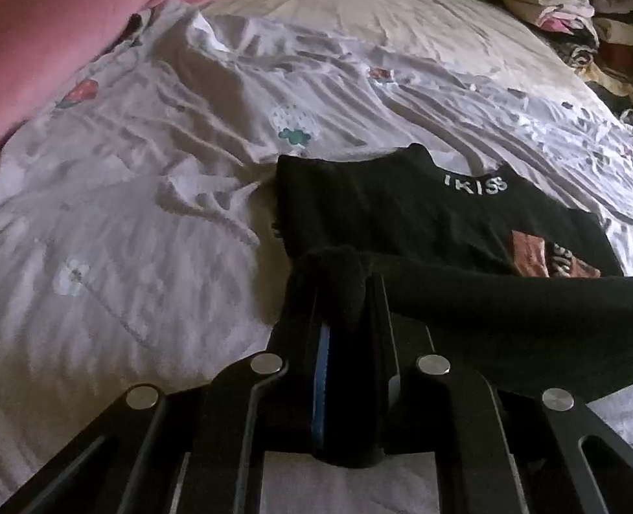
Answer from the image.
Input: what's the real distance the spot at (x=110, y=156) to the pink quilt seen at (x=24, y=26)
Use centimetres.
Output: Around 22.6 centimetres
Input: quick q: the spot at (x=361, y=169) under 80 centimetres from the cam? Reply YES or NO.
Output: YES
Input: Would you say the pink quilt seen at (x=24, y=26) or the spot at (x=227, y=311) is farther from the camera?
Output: The pink quilt seen at (x=24, y=26)
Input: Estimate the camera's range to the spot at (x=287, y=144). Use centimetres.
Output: Around 39.8 centimetres
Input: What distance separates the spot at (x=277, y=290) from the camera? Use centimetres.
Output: Around 29.7 centimetres
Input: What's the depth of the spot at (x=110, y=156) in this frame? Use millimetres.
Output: Around 346 millimetres
